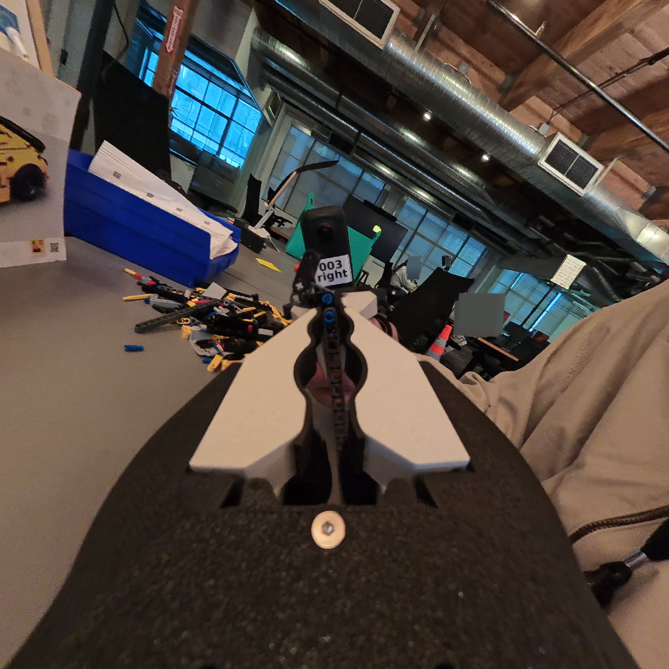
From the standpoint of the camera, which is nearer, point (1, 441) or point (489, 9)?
point (1, 441)

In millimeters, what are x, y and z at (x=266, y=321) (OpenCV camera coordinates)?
(-108, -21, 443)

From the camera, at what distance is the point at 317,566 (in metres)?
0.045

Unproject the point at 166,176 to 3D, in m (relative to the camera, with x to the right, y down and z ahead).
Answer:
(-0.441, -0.414, 0.734)

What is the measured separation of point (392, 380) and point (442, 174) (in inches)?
233.81

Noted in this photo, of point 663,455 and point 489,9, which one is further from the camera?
point 489,9

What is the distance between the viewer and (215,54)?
4457 mm

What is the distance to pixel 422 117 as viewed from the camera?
4.422 meters

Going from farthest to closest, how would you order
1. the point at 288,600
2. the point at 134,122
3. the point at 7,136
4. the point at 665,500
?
the point at 134,122, the point at 7,136, the point at 665,500, the point at 288,600

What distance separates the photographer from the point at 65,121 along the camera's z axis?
1.002ft

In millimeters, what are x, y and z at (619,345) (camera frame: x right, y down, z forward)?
(321, 13, 315)

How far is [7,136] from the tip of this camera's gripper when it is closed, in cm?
36.3

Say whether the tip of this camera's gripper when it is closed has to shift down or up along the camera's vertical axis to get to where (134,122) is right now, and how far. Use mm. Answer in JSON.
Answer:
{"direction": "up", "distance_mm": 844}

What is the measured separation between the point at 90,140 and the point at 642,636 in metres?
3.240

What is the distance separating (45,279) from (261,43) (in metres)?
6.023

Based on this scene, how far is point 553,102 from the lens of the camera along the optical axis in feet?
10.873

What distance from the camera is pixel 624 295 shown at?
4.737 metres

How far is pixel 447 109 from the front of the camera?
3.119 meters

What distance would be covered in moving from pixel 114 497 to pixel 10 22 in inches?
19.52

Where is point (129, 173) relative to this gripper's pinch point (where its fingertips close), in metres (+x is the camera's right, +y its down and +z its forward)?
(-0.391, -0.292, 0.382)

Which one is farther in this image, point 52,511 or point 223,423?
point 52,511

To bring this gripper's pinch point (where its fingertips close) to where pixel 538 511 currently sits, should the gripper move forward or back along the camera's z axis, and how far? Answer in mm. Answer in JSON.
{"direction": "back", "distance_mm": 97}

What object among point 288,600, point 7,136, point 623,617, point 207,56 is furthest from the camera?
point 207,56

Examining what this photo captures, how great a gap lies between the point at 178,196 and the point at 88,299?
1.160ft

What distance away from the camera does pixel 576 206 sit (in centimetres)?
351.8

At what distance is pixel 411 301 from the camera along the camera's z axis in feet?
4.919
